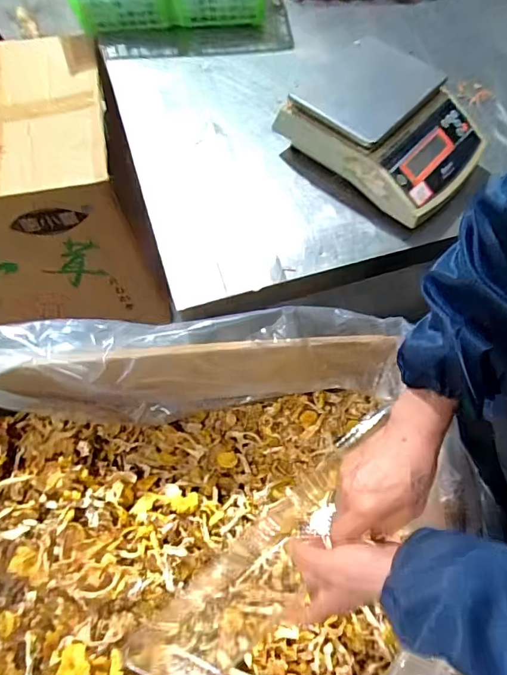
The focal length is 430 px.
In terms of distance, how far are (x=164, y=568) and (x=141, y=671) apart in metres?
0.107

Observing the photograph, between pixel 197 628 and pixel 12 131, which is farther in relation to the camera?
pixel 12 131

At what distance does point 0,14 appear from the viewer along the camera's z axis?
5.373 ft

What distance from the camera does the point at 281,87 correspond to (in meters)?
0.705

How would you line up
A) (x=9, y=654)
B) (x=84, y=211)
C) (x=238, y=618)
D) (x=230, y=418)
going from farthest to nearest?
(x=84, y=211) → (x=230, y=418) → (x=238, y=618) → (x=9, y=654)

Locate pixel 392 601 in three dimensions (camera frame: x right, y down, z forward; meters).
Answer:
(0.107, 0.202, 0.315)

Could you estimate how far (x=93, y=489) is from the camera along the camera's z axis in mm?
583

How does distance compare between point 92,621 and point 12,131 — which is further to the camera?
point 12,131

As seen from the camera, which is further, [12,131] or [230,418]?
[12,131]

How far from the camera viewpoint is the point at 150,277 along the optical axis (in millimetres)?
1144

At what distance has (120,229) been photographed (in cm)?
96.9

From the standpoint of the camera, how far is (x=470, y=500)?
1.500 ft

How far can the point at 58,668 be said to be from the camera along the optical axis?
49.7cm

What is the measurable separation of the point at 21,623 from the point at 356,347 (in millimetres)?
487

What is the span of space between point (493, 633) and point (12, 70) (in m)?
1.215

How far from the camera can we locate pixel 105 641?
1.643 ft

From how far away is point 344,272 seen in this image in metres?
0.572

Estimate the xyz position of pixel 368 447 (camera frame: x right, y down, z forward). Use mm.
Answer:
(107, 101, 385)

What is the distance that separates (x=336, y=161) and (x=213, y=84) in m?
0.279

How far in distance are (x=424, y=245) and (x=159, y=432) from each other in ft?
1.541

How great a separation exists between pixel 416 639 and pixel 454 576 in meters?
0.055

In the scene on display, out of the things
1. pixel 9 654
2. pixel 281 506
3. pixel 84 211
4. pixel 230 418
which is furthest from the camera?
pixel 84 211

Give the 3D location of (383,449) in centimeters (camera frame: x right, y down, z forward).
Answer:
(11.6, 10.0, 37.1)
